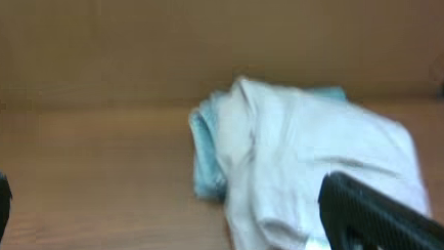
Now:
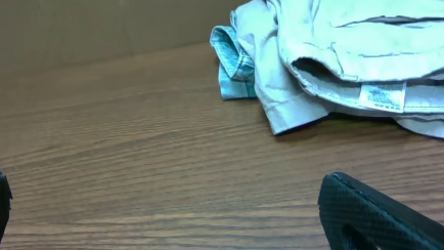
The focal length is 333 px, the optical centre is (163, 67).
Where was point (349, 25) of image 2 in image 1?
[312, 160]
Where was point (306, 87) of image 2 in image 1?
[268, 240]
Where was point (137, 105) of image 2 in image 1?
[118, 186]
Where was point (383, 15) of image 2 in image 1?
[340, 155]
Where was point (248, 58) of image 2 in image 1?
[222, 178]
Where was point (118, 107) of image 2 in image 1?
[100, 185]
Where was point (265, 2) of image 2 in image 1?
[245, 101]
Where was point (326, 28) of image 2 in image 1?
[293, 162]
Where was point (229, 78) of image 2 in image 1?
[204, 183]
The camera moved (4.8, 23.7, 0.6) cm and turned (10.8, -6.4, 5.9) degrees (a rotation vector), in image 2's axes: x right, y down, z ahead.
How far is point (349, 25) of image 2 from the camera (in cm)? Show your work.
Same point in image 1: (312, 160)
Lens distortion: small
Corrected for the turn = (312, 160) rotated by (-10.8, 6.4, -5.9) degrees = (386, 220)
Parallax in y = 220 − 25 = 195 px
Pixels from centre = 220 − 67 = 153 px
Depth = (focal length × move down − pixels from centre × move ahead) ÷ parallax = (333 × 23.7 − 153 × 0.6) ÷ 195 = (7892.1 − 91.8) ÷ 195 = 7800.3 ÷ 195 = 40.0 cm
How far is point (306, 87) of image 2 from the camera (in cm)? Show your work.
Same point in image 1: (268, 240)
Lens distortion: small
Corrected for the turn = (268, 240) rotated by (-10.8, 6.4, -5.9) degrees = (352, 325)
Parallax in y = 325 − 87 = 238 px
Pixels from centre = 325 − 67 = 258 px
Depth = (focal length × move down − pixels from centre × move ahead) ÷ parallax = (333 × 23.7 − 258 × 0.6) ÷ 238 = (7892.1 − 154.8) ÷ 238 = 7737.3 ÷ 238 = 32.5 cm
